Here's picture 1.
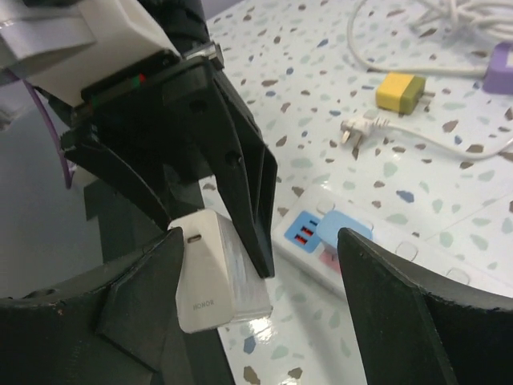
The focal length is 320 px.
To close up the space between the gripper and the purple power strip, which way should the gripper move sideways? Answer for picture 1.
right

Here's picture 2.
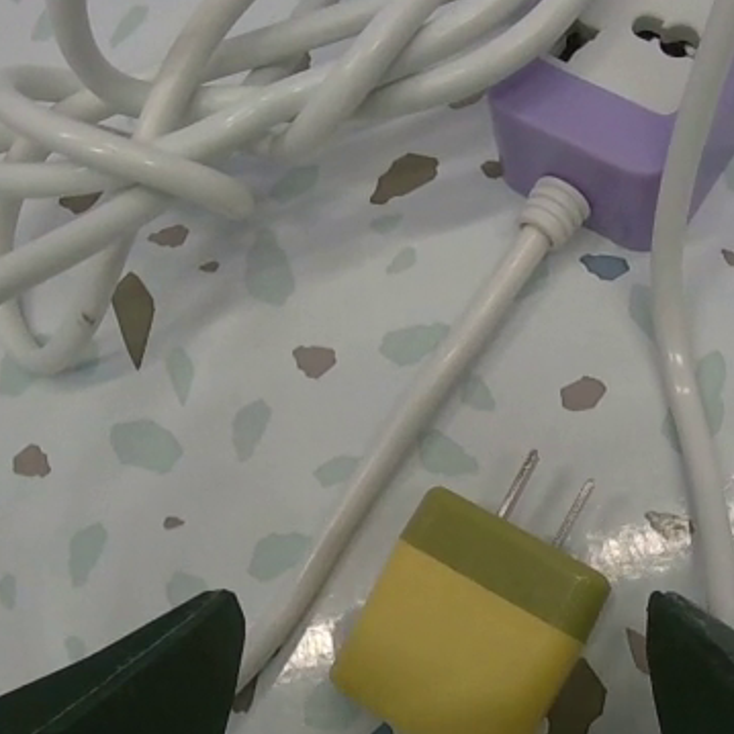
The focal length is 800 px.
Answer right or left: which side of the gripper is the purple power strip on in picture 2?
right

